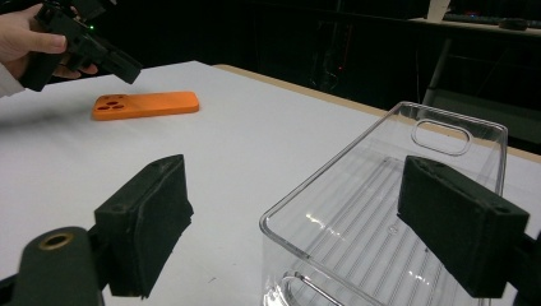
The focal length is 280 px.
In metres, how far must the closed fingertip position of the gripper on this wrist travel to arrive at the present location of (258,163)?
0.211

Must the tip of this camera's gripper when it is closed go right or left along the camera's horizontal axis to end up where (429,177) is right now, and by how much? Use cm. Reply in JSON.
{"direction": "right", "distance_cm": 4.0}

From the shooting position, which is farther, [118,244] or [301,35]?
[301,35]

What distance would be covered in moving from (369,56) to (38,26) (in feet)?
5.908

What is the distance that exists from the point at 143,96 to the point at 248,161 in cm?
24.7

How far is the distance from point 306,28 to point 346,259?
5.244 ft

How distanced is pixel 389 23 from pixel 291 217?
1099mm

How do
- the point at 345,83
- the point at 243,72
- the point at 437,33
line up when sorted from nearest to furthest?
the point at 243,72 → the point at 437,33 → the point at 345,83

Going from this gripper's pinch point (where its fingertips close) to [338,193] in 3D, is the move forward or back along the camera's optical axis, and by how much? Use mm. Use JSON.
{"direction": "forward", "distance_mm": 118}

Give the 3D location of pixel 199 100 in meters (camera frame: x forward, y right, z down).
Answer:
(0.487, -0.124, -0.092)

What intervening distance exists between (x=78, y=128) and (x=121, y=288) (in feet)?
1.275

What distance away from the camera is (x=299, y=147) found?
361mm

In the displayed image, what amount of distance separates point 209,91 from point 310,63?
1.277m

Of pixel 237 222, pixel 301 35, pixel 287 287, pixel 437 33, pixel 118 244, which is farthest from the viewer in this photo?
pixel 301 35

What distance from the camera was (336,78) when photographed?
210.4 centimetres

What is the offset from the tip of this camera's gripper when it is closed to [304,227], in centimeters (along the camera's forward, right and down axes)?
(8.1, 1.5, 4.6)

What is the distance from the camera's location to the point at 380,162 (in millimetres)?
331

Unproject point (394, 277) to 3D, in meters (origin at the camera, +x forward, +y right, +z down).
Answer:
(0.199, 0.090, 0.090)

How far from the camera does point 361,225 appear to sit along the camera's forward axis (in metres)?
0.242

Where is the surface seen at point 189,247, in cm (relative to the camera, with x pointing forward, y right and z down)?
(21.5, -6.3, 7.4)

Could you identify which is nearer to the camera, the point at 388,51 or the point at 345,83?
the point at 388,51

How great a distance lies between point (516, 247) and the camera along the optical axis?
0.212 ft

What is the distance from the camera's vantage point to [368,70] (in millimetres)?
1824

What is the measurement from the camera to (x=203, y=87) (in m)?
0.545

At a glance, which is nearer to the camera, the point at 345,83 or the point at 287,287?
the point at 287,287

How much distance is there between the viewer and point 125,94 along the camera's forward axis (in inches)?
17.81

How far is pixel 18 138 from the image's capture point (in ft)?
1.120
